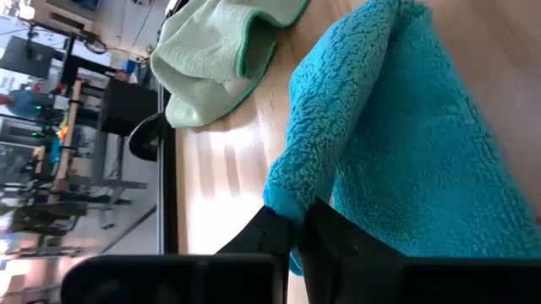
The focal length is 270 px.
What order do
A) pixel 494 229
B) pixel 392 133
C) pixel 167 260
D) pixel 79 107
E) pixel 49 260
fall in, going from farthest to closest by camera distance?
pixel 49 260 → pixel 79 107 → pixel 392 133 → pixel 494 229 → pixel 167 260

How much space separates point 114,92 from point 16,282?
241.9 cm

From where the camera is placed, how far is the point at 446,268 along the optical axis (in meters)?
0.035

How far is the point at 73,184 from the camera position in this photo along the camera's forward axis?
253.7 cm

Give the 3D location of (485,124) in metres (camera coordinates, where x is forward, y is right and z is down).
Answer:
(0.118, 0.093, -0.013)

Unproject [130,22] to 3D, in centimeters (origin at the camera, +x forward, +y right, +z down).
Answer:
(451.5, -236.3, -219.6)

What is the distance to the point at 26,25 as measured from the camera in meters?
2.902

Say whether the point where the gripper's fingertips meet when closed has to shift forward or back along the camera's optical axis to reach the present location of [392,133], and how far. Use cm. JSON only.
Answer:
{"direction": "forward", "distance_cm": 2.7}

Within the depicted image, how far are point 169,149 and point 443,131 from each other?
35.5cm

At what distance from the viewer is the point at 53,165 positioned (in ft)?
8.020

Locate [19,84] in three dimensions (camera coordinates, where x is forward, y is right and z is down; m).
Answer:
(2.710, -2.527, -0.701)

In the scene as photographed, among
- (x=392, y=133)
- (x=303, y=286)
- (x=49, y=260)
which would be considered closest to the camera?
(x=392, y=133)

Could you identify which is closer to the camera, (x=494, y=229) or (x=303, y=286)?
(x=494, y=229)

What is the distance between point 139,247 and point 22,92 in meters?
1.950

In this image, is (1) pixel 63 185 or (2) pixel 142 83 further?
(2) pixel 142 83

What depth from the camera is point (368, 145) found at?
14.2 centimetres

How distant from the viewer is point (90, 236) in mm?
3452

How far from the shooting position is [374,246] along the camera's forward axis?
2.44 inches

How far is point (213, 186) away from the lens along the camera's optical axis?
0.297m

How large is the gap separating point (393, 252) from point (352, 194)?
8.3cm

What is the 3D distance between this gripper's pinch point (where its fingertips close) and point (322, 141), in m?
0.027

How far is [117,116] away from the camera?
252.2 cm

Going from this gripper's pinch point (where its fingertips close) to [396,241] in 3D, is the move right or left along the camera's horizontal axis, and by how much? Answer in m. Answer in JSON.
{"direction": "right", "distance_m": 0.049}

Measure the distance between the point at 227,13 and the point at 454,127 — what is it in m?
0.222

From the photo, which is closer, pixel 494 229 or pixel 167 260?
pixel 167 260

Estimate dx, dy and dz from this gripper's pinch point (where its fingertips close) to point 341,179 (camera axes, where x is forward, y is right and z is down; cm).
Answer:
(3.5, 2.7, -0.6)

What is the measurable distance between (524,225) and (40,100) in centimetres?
367.8
